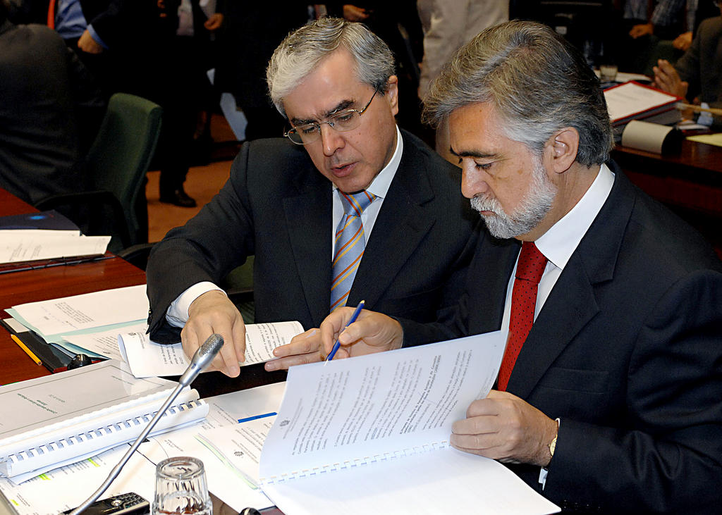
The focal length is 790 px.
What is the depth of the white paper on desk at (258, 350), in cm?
163.6
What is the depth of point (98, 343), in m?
1.713
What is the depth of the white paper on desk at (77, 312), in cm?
191.5
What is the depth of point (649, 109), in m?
3.723
